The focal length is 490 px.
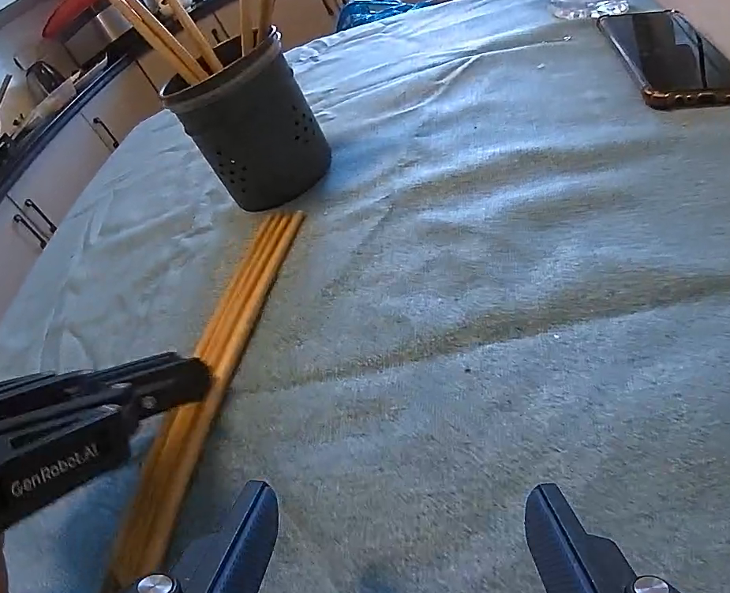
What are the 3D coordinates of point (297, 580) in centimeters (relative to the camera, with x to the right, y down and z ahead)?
(-2.5, 9.7, 14.6)

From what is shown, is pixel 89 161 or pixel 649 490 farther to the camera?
pixel 89 161

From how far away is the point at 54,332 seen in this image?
0.34 metres

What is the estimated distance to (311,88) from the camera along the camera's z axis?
1.427ft

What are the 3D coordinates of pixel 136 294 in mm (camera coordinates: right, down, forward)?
(-160, -6, 315)

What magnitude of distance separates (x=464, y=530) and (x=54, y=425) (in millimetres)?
135

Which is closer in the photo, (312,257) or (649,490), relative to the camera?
(649,490)

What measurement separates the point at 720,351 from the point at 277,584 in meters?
0.18

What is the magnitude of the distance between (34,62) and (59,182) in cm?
91.0

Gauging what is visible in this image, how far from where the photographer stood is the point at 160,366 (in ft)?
0.62

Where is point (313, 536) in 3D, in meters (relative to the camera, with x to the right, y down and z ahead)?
(-0.019, 0.083, 0.155)

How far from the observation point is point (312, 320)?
0.23 metres

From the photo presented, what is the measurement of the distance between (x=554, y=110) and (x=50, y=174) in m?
1.30

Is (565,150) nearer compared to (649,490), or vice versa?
(649,490)

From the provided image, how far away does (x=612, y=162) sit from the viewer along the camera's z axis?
0.722 ft

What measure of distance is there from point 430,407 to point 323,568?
0.226 ft

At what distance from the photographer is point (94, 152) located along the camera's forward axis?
4.128 ft

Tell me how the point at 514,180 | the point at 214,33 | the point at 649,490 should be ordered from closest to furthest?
the point at 649,490
the point at 514,180
the point at 214,33

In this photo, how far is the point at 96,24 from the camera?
4.248 feet

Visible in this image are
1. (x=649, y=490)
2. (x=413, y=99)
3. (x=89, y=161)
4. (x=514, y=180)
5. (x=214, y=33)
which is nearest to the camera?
(x=649, y=490)

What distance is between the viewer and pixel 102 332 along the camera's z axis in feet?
1.00

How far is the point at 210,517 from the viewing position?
176mm

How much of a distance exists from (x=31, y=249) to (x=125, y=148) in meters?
0.67
